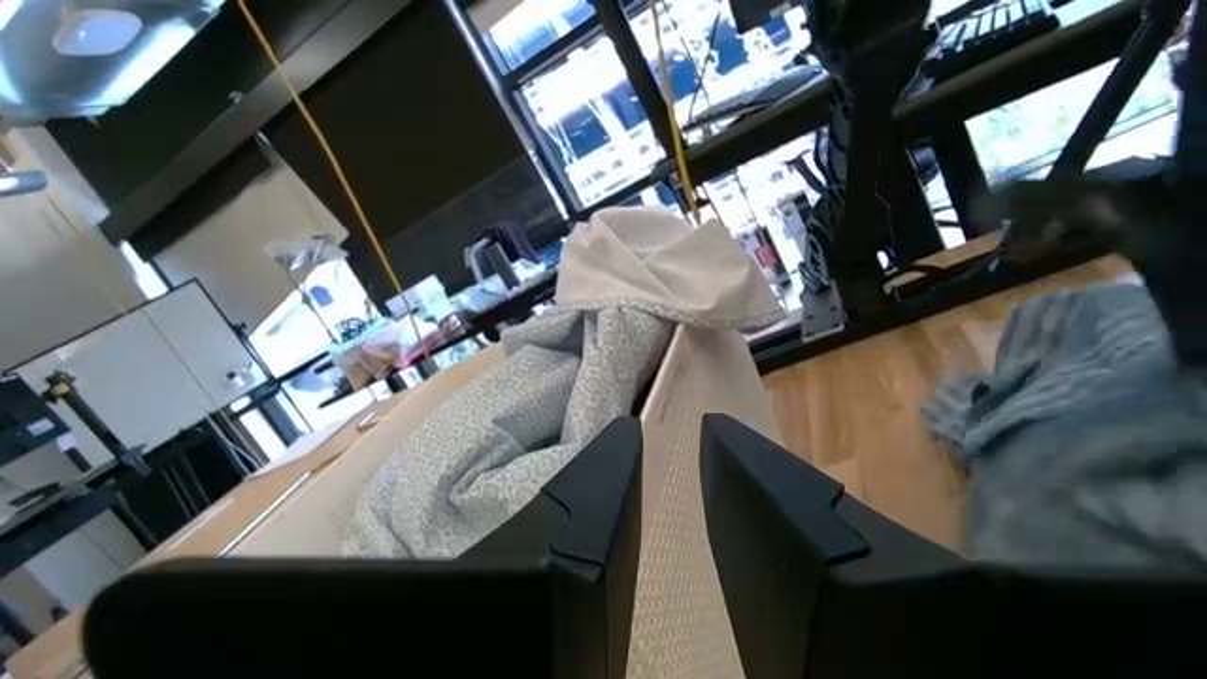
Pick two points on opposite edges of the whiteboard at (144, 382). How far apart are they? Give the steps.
Physical size ≈ 71.5 cm
Edges: (113, 320), (171, 436)
Apparent size = √((171 - 113)² + (436 - 320)²) = 130 px
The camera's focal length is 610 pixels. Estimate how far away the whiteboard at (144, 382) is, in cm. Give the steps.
Depth = focal length × physical size / apparent size = 610 × 71.5 / 130 = 335.5 cm
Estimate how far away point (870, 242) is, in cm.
65.2
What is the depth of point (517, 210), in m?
3.373
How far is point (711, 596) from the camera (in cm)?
24.1
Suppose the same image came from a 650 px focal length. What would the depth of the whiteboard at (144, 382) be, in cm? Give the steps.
Depth = focal length × physical size / apparent size = 650 × 71.5 / 130 = 357.5 cm
